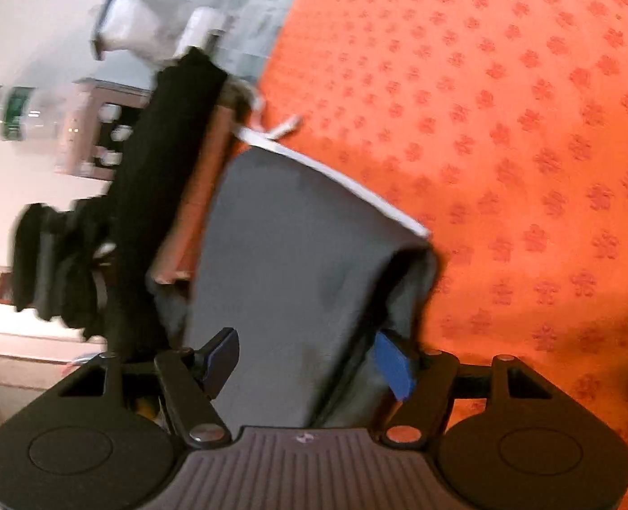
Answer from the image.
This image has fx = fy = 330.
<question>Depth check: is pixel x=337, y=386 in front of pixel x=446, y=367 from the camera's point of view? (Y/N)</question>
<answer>N</answer>
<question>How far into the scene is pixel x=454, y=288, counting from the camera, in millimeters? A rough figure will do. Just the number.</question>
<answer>150</answer>
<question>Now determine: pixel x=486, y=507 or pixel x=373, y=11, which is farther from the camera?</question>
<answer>pixel x=373, y=11</answer>
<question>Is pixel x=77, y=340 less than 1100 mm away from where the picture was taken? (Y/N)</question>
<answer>N</answer>
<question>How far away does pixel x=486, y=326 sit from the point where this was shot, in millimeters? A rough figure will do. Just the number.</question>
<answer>133</answer>
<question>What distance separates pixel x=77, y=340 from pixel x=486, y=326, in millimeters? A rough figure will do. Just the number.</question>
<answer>3029</answer>
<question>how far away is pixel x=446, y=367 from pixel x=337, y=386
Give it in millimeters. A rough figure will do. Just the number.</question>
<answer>90</answer>
